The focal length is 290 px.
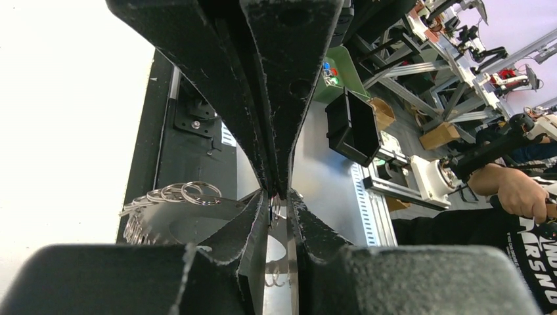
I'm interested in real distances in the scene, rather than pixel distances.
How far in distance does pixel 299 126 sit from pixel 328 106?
2.177ft

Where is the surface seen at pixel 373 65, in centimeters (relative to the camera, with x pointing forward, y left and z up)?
(188.3, -60.7, 63.1)

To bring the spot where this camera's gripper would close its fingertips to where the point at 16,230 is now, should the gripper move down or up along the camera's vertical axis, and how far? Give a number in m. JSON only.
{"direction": "down", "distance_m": 0.052}

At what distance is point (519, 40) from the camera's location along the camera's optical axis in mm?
2899

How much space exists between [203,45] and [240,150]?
43.7cm

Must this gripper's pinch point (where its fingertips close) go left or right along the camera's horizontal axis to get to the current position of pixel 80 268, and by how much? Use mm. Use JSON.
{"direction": "left", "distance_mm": 22}

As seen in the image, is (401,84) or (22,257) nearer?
(22,257)

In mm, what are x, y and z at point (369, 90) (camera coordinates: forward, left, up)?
(2912, -897, 712)

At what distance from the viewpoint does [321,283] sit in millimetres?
48

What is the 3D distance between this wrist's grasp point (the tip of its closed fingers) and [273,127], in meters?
0.046

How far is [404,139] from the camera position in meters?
3.247

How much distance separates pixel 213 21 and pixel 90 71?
42.3 cm

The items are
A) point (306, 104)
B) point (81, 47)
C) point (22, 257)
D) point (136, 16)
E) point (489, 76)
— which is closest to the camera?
point (136, 16)

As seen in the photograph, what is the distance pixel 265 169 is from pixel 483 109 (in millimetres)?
4126

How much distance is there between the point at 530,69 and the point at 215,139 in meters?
3.699

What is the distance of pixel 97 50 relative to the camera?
42.9 cm

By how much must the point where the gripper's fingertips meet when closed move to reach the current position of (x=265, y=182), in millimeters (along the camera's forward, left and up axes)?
(-8, 7, 7)

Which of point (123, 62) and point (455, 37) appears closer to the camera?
point (123, 62)

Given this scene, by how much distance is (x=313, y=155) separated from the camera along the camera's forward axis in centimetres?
65.3

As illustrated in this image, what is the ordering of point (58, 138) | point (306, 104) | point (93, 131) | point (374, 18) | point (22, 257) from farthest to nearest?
point (374, 18), point (93, 131), point (58, 138), point (22, 257), point (306, 104)

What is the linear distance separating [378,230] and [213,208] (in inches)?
22.95

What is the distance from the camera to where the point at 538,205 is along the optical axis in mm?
728

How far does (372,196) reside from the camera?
2.396ft

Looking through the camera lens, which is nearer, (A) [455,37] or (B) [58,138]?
(B) [58,138]

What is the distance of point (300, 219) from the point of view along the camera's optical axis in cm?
10.1

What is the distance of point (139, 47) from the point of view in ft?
1.578

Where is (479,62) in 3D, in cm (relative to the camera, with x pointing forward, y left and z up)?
(257.0, -180.7, 89.8)
